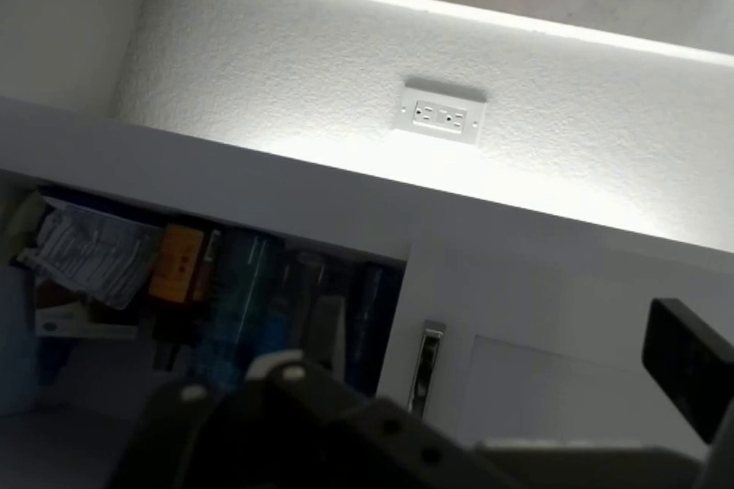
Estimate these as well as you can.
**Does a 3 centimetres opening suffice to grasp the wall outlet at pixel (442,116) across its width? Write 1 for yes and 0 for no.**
0

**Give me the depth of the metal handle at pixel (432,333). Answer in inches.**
about 14.0 inches

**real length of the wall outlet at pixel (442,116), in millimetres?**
about 112 millimetres

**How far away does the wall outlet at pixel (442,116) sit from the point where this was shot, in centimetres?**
about 75.8 centimetres

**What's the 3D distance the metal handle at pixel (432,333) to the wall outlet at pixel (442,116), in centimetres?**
about 46.9 centimetres

